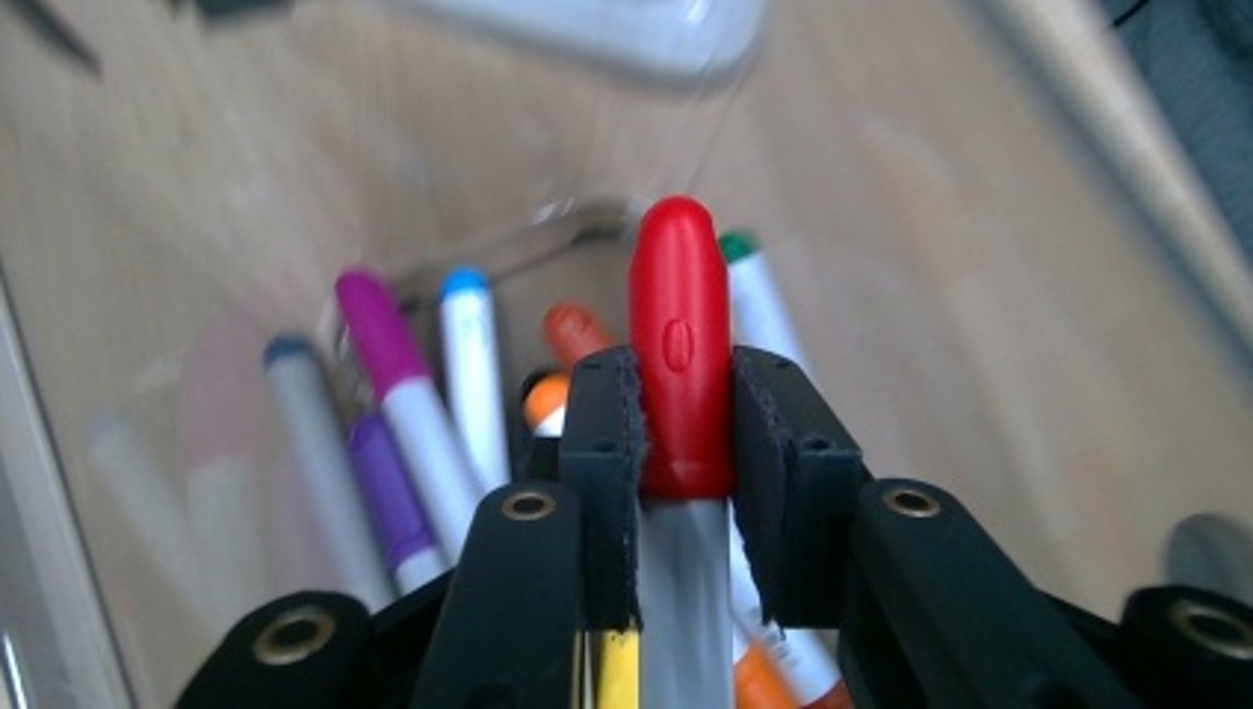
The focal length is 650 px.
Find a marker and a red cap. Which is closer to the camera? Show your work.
Marker: pixel (429, 441), depth ~ 17.7 cm
Red cap: pixel (681, 302), depth ~ 9.3 cm
Compare the depths: 9.3 < 17.7
Closer: red cap
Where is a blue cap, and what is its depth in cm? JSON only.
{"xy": [468, 279], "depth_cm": 20.0}
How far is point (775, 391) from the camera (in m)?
0.082
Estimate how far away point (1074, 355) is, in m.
0.250
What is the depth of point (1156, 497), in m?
0.237
